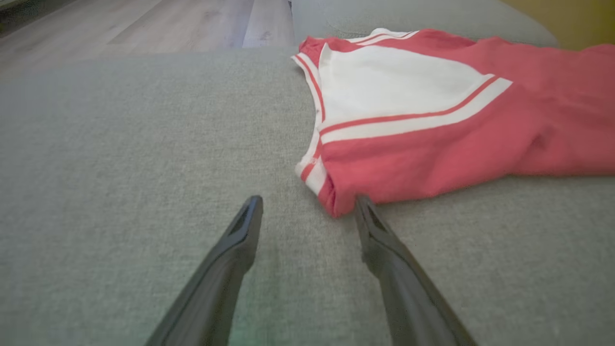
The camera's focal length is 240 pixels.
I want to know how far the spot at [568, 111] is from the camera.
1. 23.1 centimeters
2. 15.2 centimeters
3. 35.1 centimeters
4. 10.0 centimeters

2

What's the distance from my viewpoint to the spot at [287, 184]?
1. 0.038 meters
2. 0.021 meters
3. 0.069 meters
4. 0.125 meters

4

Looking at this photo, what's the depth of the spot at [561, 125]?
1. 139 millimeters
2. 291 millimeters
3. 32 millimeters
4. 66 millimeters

1

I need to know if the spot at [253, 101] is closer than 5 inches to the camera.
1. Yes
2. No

2

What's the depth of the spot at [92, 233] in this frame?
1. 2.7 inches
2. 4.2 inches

2

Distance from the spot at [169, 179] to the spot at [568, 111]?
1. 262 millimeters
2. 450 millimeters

1

